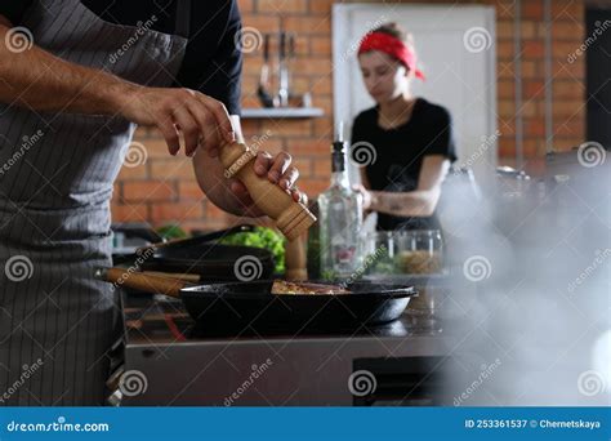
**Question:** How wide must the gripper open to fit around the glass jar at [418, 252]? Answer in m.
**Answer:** 0.10

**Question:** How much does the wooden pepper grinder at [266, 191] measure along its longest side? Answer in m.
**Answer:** 0.15

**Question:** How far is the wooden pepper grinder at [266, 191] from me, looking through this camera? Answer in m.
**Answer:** 1.94

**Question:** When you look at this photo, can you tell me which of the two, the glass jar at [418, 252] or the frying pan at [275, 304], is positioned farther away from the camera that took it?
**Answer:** glass jar

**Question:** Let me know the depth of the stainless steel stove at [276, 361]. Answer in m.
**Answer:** 1.91

